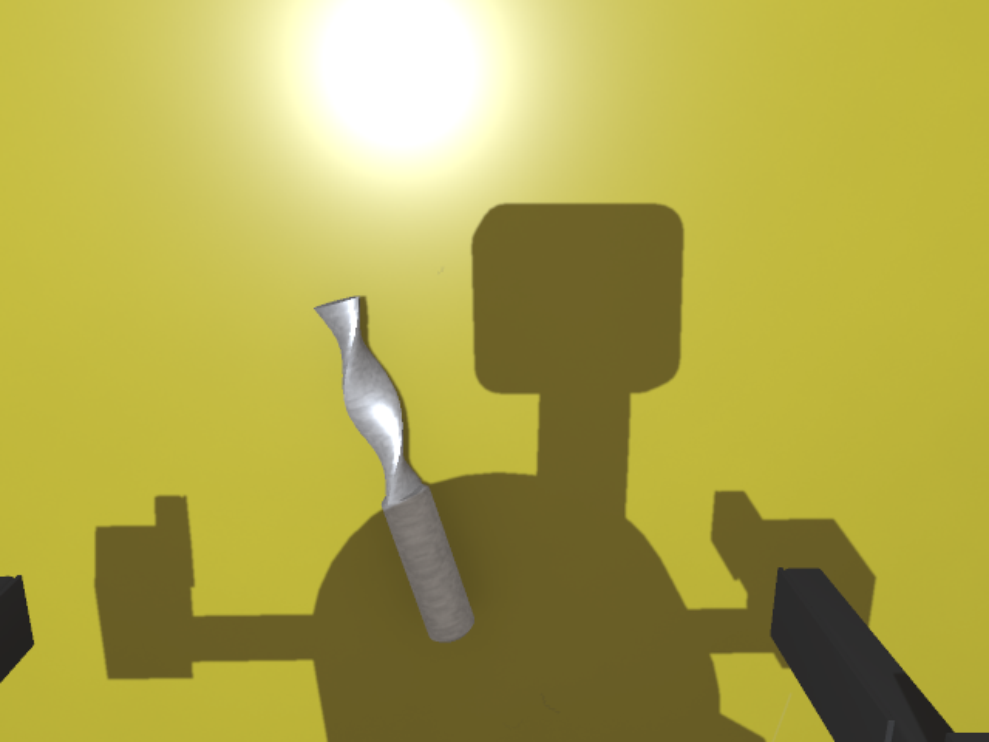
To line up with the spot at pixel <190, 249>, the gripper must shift left.
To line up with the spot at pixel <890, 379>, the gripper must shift right.
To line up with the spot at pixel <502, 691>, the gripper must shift right.
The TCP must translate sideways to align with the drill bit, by 0.5cm to the left.
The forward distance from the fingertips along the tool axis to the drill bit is 5.5cm.
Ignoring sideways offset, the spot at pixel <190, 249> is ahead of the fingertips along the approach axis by 6.4cm.
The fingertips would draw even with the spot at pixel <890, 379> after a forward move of 6.5cm.
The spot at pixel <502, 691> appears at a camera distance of 19.3cm.
